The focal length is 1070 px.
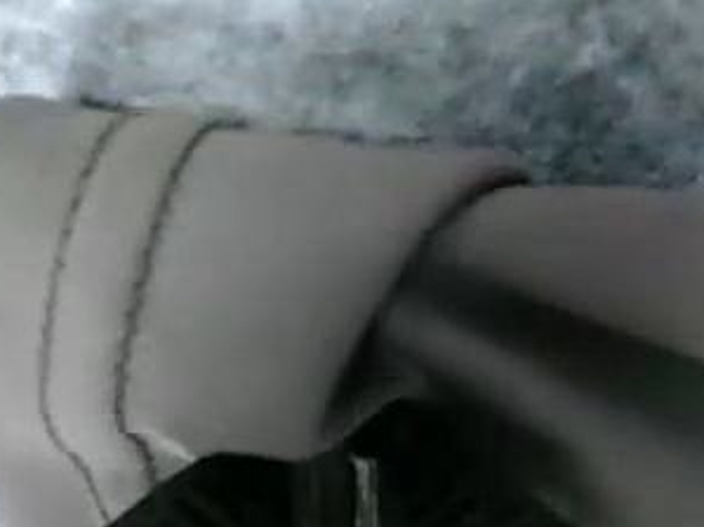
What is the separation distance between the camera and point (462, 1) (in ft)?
0.326

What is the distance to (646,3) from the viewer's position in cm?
10.0

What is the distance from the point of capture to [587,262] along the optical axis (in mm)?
112

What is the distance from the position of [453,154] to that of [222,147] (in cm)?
2.3

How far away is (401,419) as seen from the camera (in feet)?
0.401

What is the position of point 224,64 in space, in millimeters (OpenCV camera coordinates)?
(-12, -19, 103)

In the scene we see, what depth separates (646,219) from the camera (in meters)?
0.110

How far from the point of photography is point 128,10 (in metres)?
0.100

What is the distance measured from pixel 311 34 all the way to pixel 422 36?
11mm

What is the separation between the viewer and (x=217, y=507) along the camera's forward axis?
0.108 meters

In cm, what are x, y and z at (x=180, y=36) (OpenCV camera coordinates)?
(-1.6, -2.1, 10.2)

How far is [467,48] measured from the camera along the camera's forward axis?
0.102 m

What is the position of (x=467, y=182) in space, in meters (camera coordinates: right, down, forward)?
(0.011, -0.008, 0.106)

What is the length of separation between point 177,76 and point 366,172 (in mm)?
20

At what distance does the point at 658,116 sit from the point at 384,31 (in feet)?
0.097

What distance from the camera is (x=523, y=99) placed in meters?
0.106

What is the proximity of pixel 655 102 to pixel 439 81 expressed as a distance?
0.073ft
